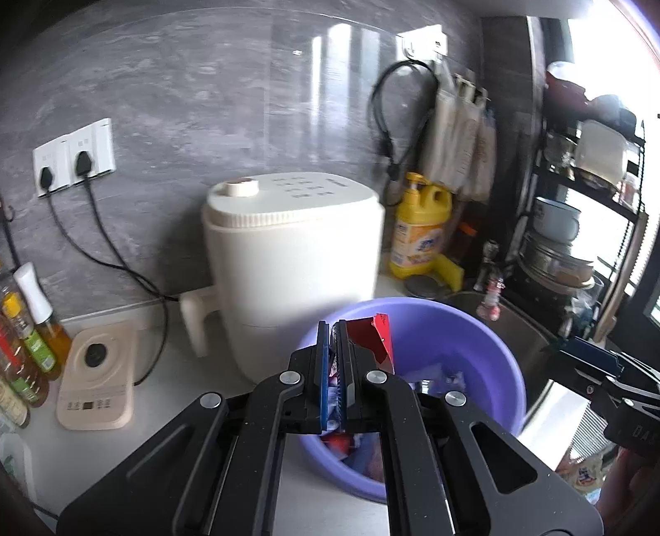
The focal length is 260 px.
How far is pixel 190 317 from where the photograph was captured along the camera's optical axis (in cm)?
29.9

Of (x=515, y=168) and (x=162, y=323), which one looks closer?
(x=162, y=323)

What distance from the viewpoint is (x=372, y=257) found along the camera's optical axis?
0.945 ft

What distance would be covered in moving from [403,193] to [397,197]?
17 mm

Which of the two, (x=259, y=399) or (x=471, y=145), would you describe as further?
(x=471, y=145)

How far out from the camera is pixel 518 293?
501 mm

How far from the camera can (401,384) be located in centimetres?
7.5

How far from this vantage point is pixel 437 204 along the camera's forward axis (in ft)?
1.713

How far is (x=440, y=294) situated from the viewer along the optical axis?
1.764 ft

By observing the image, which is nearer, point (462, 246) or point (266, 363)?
point (266, 363)

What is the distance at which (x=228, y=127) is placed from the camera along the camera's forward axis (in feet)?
1.089

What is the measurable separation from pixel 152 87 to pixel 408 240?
0.561 metres

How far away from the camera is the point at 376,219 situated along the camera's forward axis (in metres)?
0.268

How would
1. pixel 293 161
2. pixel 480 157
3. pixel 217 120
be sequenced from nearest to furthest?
pixel 217 120, pixel 293 161, pixel 480 157

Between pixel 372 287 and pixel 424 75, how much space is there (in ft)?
1.601

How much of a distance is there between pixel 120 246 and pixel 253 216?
32.0 centimetres

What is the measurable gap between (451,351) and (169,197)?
45.0cm

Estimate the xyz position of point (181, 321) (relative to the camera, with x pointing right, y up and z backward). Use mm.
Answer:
(-289, -106, -429)

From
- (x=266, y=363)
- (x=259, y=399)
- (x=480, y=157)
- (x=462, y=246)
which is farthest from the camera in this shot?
(x=462, y=246)

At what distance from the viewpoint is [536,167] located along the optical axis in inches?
15.94

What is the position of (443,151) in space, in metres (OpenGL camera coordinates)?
(0.241, 0.245, -0.461)

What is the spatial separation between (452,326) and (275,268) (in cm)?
18.6

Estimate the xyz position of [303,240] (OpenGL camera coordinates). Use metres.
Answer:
(-0.023, 0.024, -0.225)
